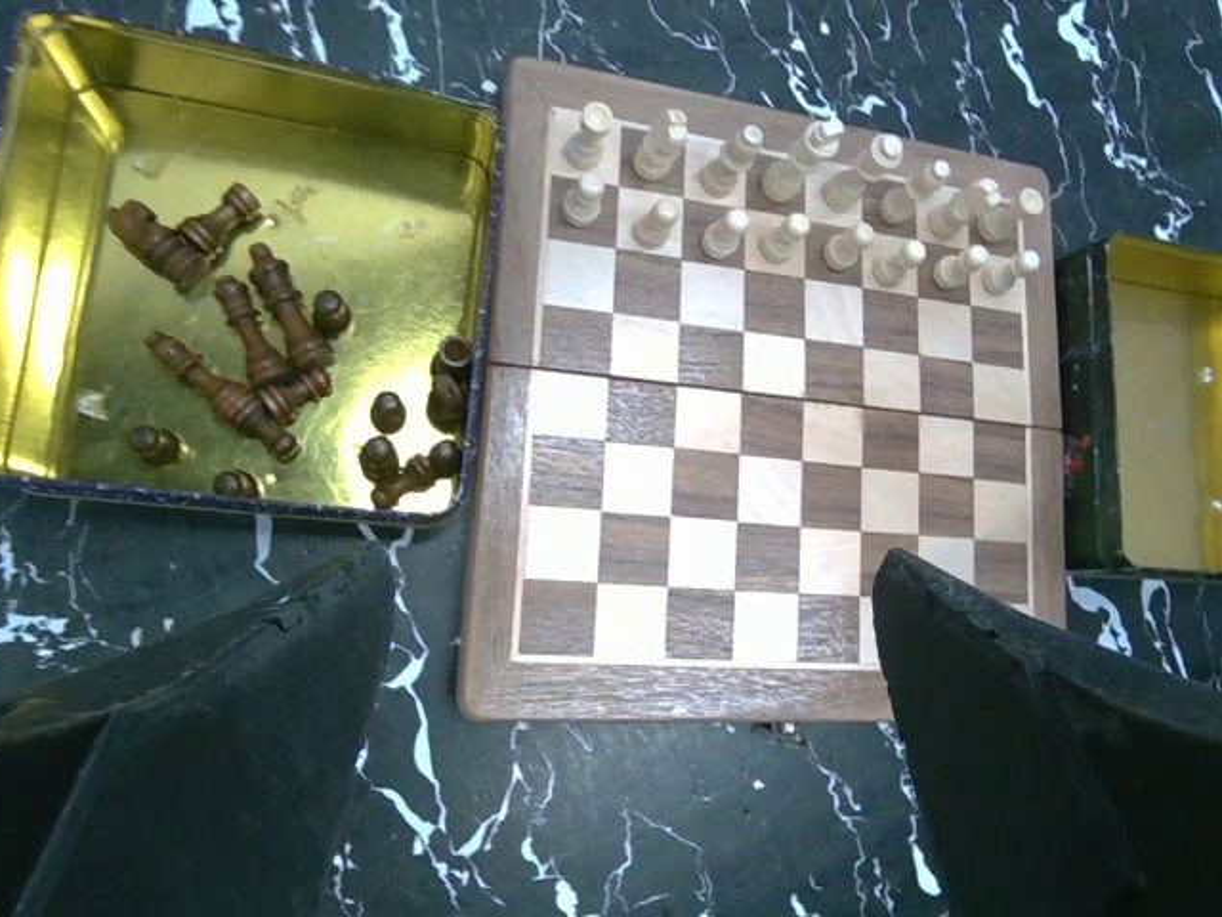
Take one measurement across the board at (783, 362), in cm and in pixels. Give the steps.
Physical span ≈ 28.4 cm
Endpoints: (755, 719), (803, 117)
Span in pixels = √((803 - 755)² + (719 - 117)²) = 604 px
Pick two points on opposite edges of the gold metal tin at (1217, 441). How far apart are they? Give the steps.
Physical span ≈ 17.9 cm
Endpoints: (1212, 252), (1221, 573)
Span in pixels = √((1221 - 1212)² + (573 - 252)²) = 321 px
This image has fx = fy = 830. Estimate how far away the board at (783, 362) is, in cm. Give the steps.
Depth = focal length · physical span / span in pixels = 830 · 28.4 / 604 = 39.0 cm
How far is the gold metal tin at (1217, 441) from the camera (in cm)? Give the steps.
Depth = focal length · physical span / span in pixels = 830 · 17.9 / 321 = 46.3 cm
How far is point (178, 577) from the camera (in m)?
0.322
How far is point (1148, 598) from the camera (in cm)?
45.0
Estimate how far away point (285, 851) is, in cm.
10.3
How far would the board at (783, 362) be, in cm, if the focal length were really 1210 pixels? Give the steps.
Depth = focal length · physical span / span in pixels = 1210 · 28.4 / 604 = 56.9 cm
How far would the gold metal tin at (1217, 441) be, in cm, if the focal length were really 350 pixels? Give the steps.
Depth = focal length · physical span / span in pixels = 350 · 17.9 / 321 = 19.5 cm
